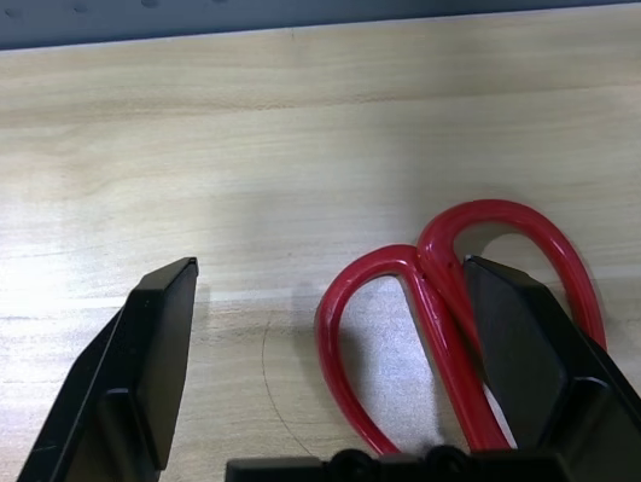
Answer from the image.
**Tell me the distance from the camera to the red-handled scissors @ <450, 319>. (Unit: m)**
From the lens, the red-handled scissors @ <450, 319> are about 0.163m away.

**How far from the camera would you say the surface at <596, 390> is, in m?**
The distance between the camera and the surface at <596, 390> comes out to 0.082m.

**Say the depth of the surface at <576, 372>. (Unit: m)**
Looking through the camera, the surface at <576, 372> is about 0.083m away.

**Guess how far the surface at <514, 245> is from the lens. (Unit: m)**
Looking through the camera, the surface at <514, 245> is about 0.179m away.

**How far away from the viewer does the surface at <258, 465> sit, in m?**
The range from the camera to the surface at <258, 465> is 0.066m.

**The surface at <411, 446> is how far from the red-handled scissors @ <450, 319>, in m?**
The direct distance between the red-handled scissors @ <450, 319> and the surface at <411, 446> works out to 0.047m.

